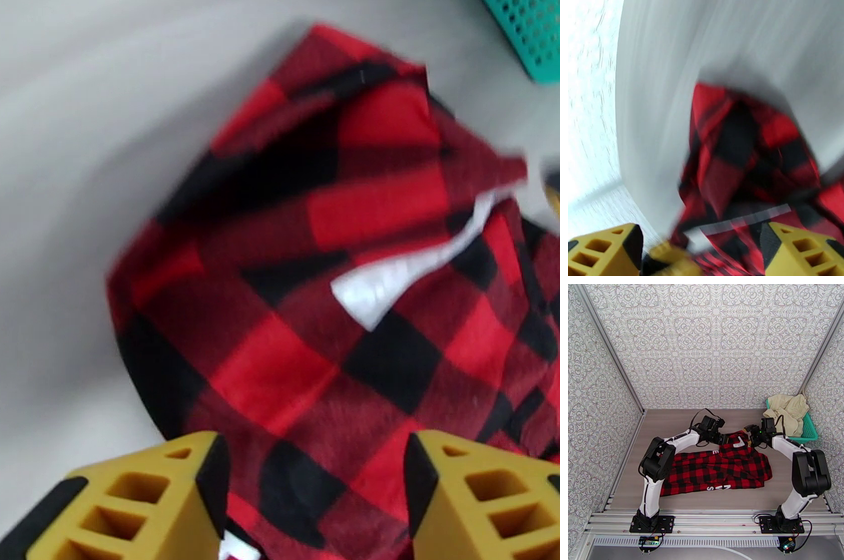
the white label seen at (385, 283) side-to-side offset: 3.3 cm right
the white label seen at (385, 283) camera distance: 18.1 cm
